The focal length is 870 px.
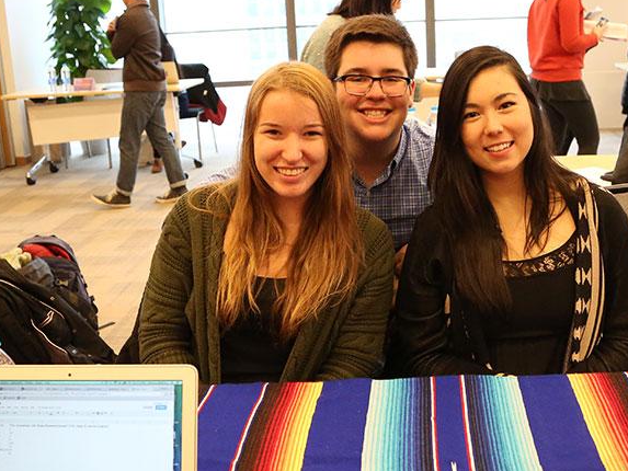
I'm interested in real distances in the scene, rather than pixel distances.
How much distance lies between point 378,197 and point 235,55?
774cm

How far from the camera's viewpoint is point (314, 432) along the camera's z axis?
134 cm

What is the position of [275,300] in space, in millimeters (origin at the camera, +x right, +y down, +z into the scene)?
(-73, 125, 1677)

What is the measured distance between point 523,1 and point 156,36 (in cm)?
457

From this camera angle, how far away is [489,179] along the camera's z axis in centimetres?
180

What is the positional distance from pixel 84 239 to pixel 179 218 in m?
3.68

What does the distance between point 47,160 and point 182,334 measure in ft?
20.3

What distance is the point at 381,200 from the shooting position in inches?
82.8

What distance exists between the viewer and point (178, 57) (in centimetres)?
956

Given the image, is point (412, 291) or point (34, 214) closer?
point (412, 291)

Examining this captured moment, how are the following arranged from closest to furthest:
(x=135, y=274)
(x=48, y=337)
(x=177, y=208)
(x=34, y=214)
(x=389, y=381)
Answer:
(x=389, y=381)
(x=177, y=208)
(x=48, y=337)
(x=135, y=274)
(x=34, y=214)

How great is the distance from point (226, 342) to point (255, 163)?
361 millimetres

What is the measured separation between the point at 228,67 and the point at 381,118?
7.88m

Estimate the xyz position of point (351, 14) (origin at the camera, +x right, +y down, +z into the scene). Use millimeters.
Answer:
(150, -887, 3496)

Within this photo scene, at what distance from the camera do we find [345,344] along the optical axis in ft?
5.59

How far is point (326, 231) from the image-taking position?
66.9 inches

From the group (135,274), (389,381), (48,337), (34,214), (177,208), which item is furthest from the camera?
(34,214)

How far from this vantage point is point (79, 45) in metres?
7.61

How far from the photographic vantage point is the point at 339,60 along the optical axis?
1.97m

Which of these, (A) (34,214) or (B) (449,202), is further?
(A) (34,214)

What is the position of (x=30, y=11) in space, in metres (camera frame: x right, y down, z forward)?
(-2.59, -2.05, 8.06)

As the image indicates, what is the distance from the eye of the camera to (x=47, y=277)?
2752 millimetres

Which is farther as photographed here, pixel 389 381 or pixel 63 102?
pixel 63 102
